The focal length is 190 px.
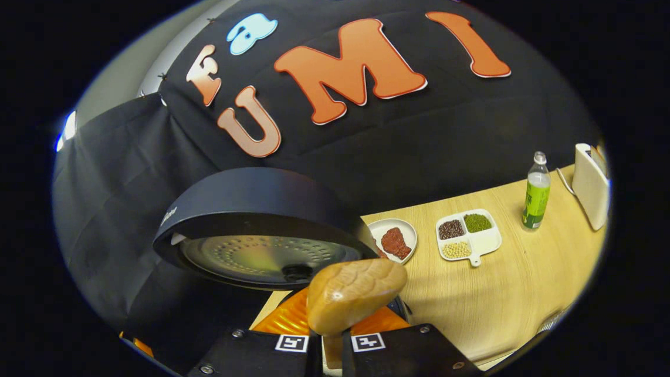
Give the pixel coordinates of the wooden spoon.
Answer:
[355,293]

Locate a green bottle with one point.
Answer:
(536,191)

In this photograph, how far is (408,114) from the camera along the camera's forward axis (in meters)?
0.453

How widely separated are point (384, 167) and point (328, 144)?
0.628 feet

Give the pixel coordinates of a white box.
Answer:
(588, 185)

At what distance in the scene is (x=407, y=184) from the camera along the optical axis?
57.6 cm

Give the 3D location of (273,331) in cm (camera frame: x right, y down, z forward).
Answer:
(-3.0, 8.1, 6.4)

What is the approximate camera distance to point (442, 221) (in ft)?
1.454

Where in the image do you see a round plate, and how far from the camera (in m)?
(409, 232), 0.479 m

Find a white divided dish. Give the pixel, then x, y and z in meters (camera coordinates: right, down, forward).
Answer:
(469, 236), at (0.321, 0.121, 0.348)

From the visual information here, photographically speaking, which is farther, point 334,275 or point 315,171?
point 315,171

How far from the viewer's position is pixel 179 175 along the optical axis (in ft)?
2.046

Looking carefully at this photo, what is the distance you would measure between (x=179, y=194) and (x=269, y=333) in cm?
94.7

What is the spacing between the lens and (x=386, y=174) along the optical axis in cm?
58.1

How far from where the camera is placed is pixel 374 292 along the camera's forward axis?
0.064 metres

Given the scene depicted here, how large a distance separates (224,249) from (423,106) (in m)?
0.545

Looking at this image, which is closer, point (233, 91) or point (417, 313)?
point (417, 313)

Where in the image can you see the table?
(513,290)

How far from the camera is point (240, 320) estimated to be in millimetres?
722

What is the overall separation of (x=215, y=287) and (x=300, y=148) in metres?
0.978

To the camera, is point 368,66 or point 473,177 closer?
point 368,66

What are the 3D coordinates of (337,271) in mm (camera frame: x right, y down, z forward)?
(1, 41, 74)

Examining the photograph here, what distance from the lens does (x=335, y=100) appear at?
0.486m
